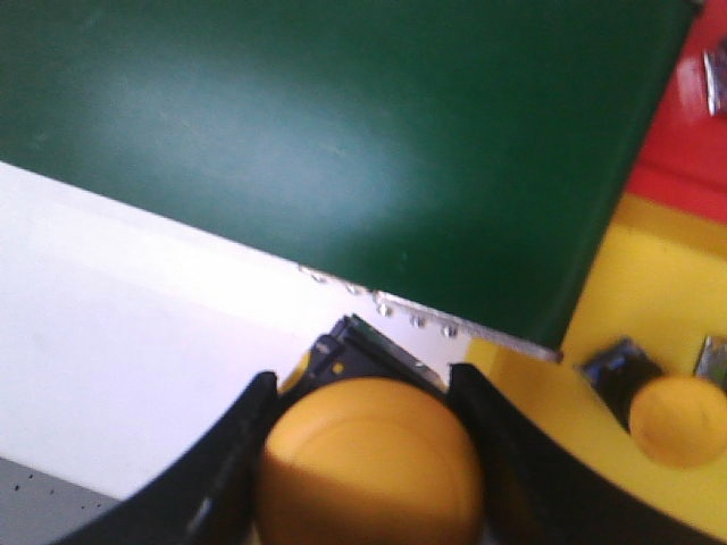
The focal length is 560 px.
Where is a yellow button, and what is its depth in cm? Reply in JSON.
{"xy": [369, 462], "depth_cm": 8.7}
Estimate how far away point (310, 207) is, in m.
0.224
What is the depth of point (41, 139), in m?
0.228
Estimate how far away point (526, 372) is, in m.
0.290
